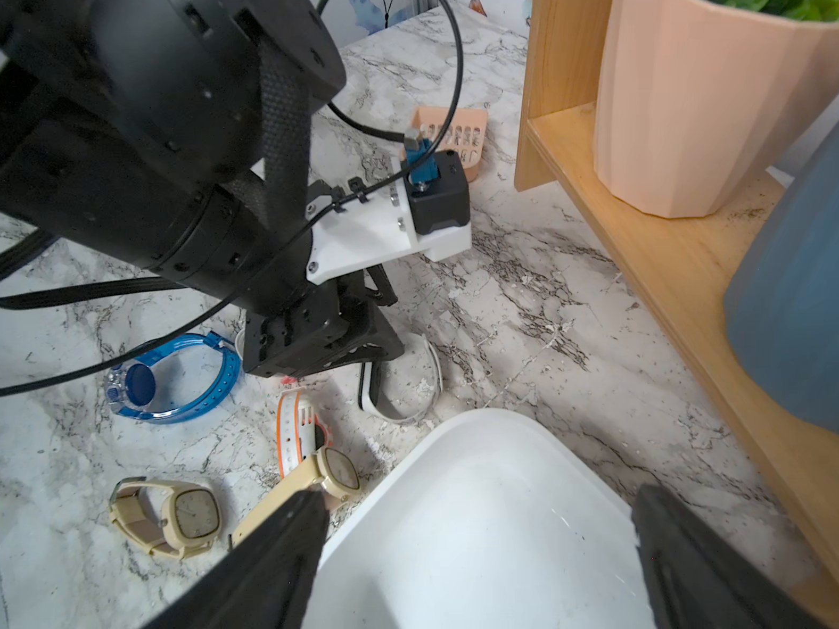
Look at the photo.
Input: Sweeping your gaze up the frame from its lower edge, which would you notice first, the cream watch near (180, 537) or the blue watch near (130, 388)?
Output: The cream watch.
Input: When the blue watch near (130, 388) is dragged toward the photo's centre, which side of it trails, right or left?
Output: Left.
